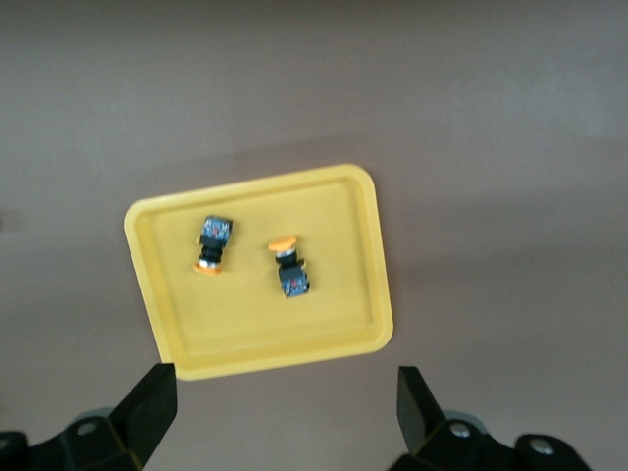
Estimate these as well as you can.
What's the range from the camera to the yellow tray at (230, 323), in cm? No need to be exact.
56 centimeters
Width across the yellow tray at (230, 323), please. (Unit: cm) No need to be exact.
33 centimeters
